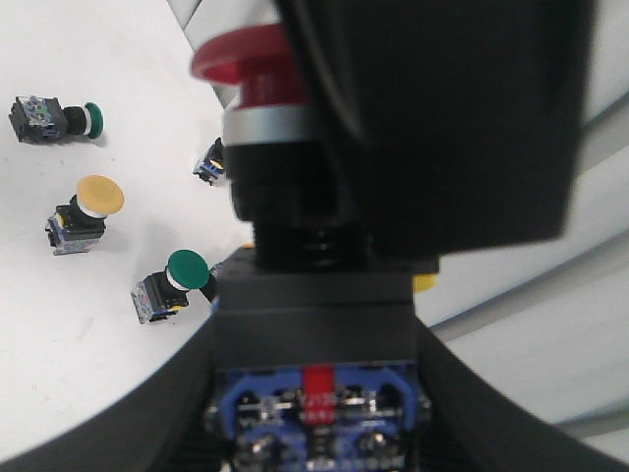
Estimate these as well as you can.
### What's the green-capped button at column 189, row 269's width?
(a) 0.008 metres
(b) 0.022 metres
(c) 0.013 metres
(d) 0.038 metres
d

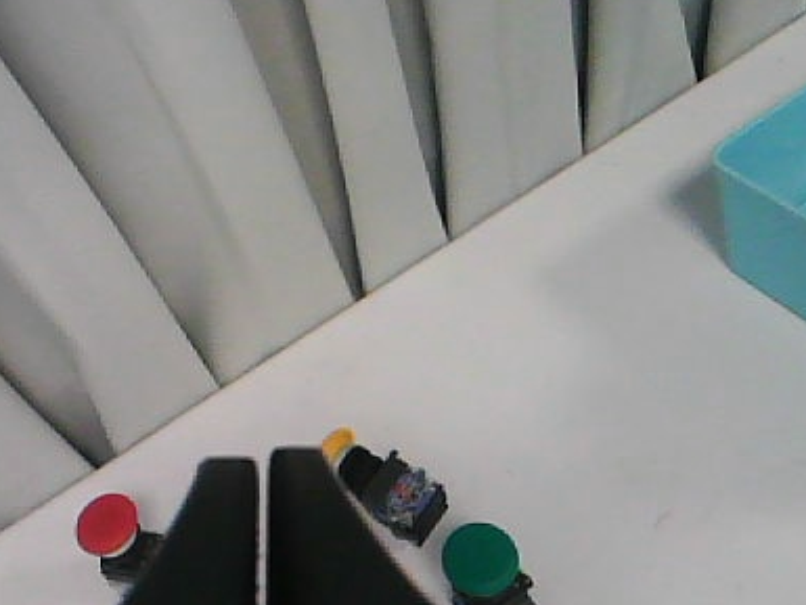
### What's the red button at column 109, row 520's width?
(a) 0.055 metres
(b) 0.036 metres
b

